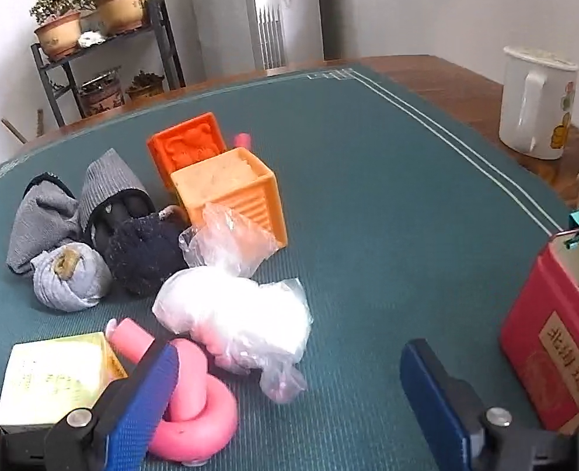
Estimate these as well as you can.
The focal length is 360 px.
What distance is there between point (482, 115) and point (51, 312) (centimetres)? about 49.2 centimetres
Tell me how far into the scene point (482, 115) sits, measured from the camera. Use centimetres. about 38.5 centimetres
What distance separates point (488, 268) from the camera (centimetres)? about 19.4 centimetres
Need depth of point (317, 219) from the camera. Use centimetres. about 25.5 centimetres
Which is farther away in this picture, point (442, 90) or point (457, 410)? point (442, 90)
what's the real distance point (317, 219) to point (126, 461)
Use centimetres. about 20.9 centimetres
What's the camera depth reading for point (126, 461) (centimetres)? about 6.4 centimetres
